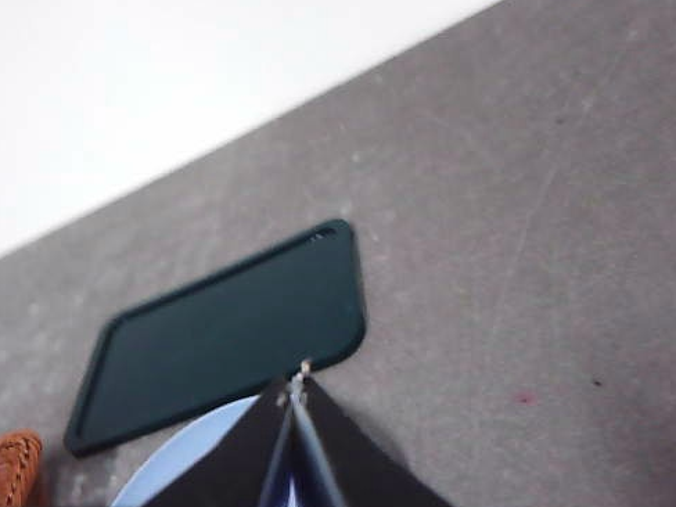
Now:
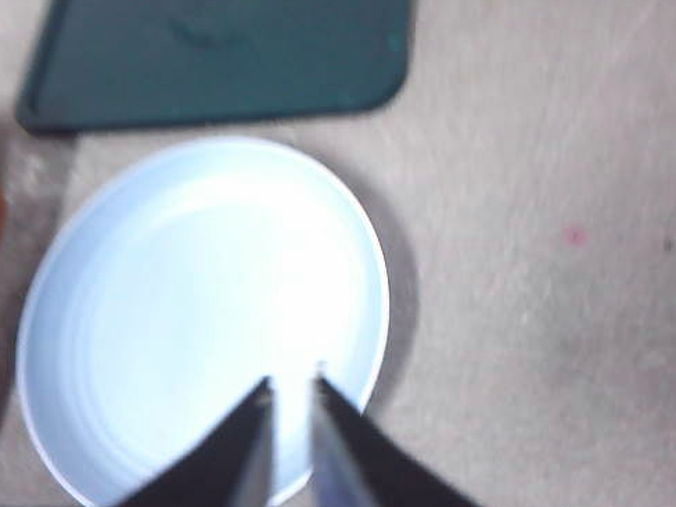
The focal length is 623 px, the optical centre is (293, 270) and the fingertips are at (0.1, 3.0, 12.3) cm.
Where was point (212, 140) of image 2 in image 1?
[221, 404]
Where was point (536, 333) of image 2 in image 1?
[519, 483]
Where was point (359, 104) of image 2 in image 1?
[334, 354]
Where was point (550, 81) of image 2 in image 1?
[470, 300]
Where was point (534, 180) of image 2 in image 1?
[479, 369]
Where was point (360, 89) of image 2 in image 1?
[331, 344]
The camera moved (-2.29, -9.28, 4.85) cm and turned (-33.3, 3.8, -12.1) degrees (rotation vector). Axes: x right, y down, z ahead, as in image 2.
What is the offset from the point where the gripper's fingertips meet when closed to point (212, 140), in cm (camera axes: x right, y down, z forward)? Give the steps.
Same point in image 1: (221, 404)
Lens distortion: small
Corrected for the turn = (221, 404) rotated by (33.3, -3.8, 12.1) degrees = (185, 6)
Parallax in y = 6 − 140 = -134 px
Pixels from centre = 6 − 270 = -264 px
Depth = (focal length × move down − pixels from centre × move ahead) ÷ parallax = (623 × (-9.28) − (-264) × 4.85) ÷ (-134) = (-5781.44 − (-1280.4)) ÷ (-134) = -4501.04 ÷ (-134) = 33.6 cm
Right of the camera = (x − centre x) × depth ÷ focal length = (212 − 293) × 33.6 ÷ 623 = -4.4 cm
Down from the camera = (y − centre y) × depth ÷ focal length = (140 − 270) × 33.6 ÷ 623 = -7.0 cm
From the fingertips = (right, down, depth) − fingertips = (-4.4, -7.0, 33.6) − (0.1, 3.0, 12.3) = (-4.5, -10.0, 21.3) cm
Would closing now pinch that exact spot? no
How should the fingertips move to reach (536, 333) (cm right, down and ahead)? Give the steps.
Same point in image 1: (519, 483)
Lens distortion: small
Corrected for the turn = (519, 483) rotated by (33.3, -3.8, 12.1) degrees = (456, 148)
Parallax in y = 148 − 333 = -185 px
Pixels from centre = 148 − 270 = -122 px
Depth = (focal length × move down − pixels from centre × move ahead) ÷ parallax = (623 × (-9.28) − (-122) × 4.85) ÷ (-185) = (-5781.44 − (-591.7)) ÷ (-185) = -5189.74 ÷ (-185) = 28.1 cm
Right of the camera = (x − centre x) × depth ÷ focal length = (536 − 293) × 28.1 ÷ 623 = 11.0 cm
Down from the camera = (y − centre y) × depth ÷ focal length = (333 − 270) × 28.1 ÷ 623 = 2.8 cm
From the fingertips = (right, down, depth) − fingertips = (11.0, 2.8, 28.1) − (0.1, 3.0, 12.3) = (10.9, -0.2, 15.8) cm
Would closing now pinch that exact spot? no
